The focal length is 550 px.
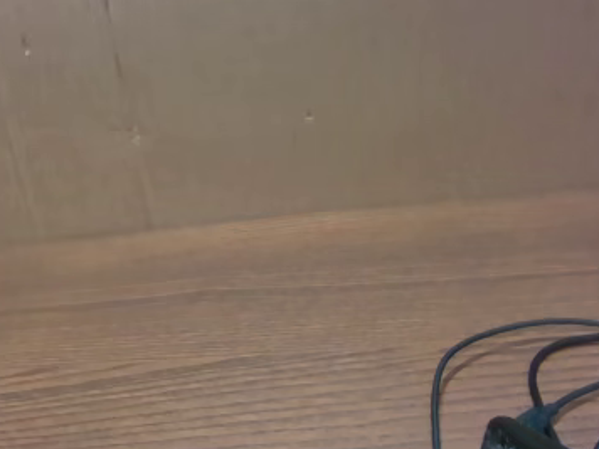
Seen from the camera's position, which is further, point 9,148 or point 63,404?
point 9,148

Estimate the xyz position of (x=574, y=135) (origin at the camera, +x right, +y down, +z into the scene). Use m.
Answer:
(0.283, -0.092, 0.622)

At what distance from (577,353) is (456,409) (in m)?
0.10

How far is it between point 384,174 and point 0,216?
46.4 cm

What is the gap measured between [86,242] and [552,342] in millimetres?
482

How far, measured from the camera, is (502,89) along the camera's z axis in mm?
600

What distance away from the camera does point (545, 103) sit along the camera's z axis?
608mm

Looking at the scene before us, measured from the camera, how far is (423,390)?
1.197ft

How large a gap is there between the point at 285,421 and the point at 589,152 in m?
0.47

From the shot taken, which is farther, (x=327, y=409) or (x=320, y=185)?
(x=320, y=185)

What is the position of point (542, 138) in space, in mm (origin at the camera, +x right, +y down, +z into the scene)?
(252, -90, 622)

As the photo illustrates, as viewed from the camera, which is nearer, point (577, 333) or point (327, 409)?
point (327, 409)

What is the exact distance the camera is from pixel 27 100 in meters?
0.58

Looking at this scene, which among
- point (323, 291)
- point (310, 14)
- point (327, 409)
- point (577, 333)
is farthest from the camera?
point (310, 14)

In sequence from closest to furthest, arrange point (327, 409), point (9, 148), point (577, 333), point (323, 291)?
1. point (327, 409)
2. point (577, 333)
3. point (323, 291)
4. point (9, 148)

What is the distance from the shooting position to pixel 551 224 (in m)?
0.57

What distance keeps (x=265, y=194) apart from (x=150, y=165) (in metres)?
0.14

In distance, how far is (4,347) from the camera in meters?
0.44

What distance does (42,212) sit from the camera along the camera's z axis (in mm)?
632

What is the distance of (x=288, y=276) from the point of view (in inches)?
20.18

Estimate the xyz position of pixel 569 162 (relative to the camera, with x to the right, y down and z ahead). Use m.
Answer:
(0.284, -0.066, 0.634)

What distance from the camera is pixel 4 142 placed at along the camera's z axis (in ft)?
1.96

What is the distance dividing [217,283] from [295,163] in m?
0.18
